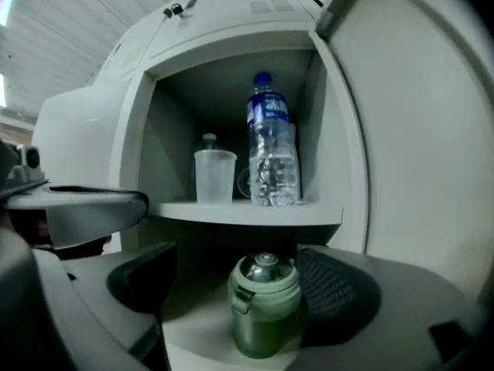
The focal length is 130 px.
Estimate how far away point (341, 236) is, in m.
0.121
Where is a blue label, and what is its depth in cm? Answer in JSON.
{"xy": [266, 105], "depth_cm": 17.0}
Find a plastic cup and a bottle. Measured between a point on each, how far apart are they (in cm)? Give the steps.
Plastic cup: pixel (214, 164), depth ≈ 17.9 cm
Bottle: pixel (272, 166), depth ≈ 16.5 cm
Gap in the image plane ≈ 7.7 cm
Depth gap = 17.9 - 16.5 = 1.4 cm
Distance = √(gap in the image plane² + depth gap²) = √(7.7² + 1.4²) = 7.8 cm
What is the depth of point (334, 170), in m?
0.146
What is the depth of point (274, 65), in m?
0.181
